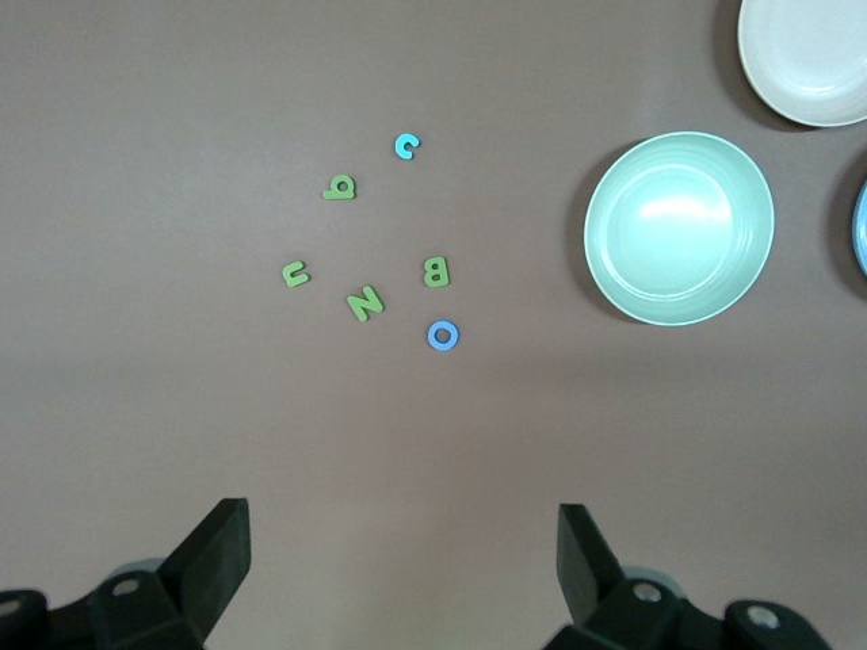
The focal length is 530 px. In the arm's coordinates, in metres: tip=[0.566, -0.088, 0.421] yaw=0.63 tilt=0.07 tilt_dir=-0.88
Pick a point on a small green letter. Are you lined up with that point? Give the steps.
Small green letter: pixel (359, 305)
Spot straight below the gripper: (426, 327)
Error right in the picture ≈ -0.073 m
Error up in the picture ≈ 0.027 m
Picture right, in the arm's axes = (cos(yaw), sin(yaw)) = (cos(0.63), sin(0.63)) = (0.808, 0.589)
Picture up, in the arm's axes = (-sin(yaw), cos(yaw)) = (-0.589, 0.808)
Move = error right · picture right + error up · picture up = -0.073 · (0.808, 0.589) + 0.027 · (-0.589, 0.808) = (-0.075, -0.021) m
Target = tip + move = (0.566, -0.088) + (-0.075, -0.021) = (0.491, -0.109) m
Length of the move = √((-0.075)² + (-0.021)²) = 0.078 m
Lined up (within 0.02 m)? 0.078 ≥ 0.02, so no
